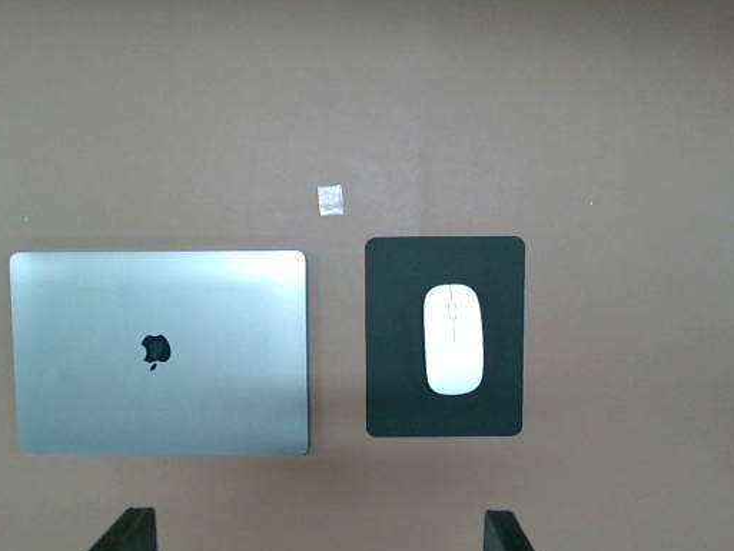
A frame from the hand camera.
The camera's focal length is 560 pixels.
How deep is the white mouse at pixel (452, 315) relative to the fingertips, in the gripper's pointing direction? Reply in plain English. Answer: 408 millimetres along the approach axis.
How far off is the small white scrap at pixel (328, 193) from the hand's fingertips? Reply in plain English. Answer: The fingertips are 437 millimetres from the small white scrap at pixel (328, 193).
For alignment with the white mouse at pixel (452, 315), what lateral step should the arm take? Reply in plain English. Answer: 108 millimetres to the right, more or less.
